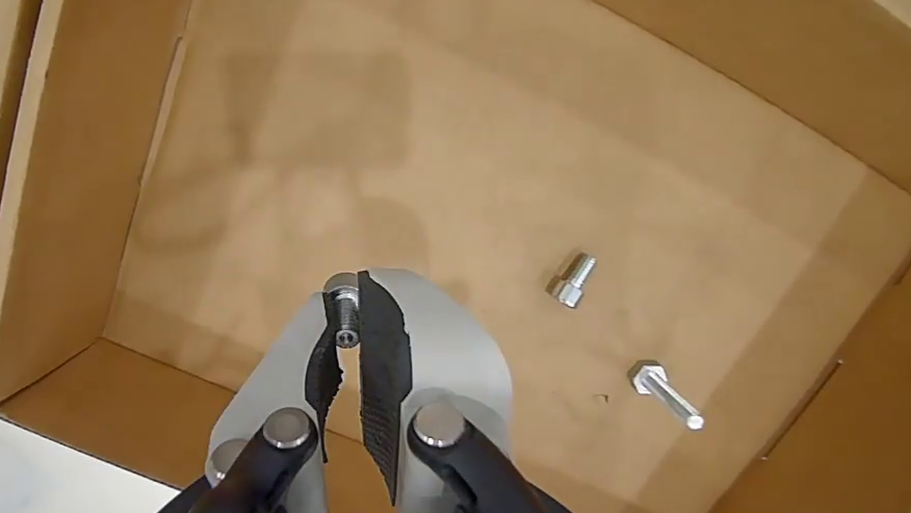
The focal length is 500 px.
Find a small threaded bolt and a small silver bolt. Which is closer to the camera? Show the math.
Small threaded bolt: at (343, 287), depth ≈ 12.9 cm
Small silver bolt: at (648, 379), depth ≈ 20.9 cm
Depths: 12.9 < 20.9
Closer to the camera: small threaded bolt
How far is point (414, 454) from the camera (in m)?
0.085
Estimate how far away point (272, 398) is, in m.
0.098
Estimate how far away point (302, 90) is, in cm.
18.5
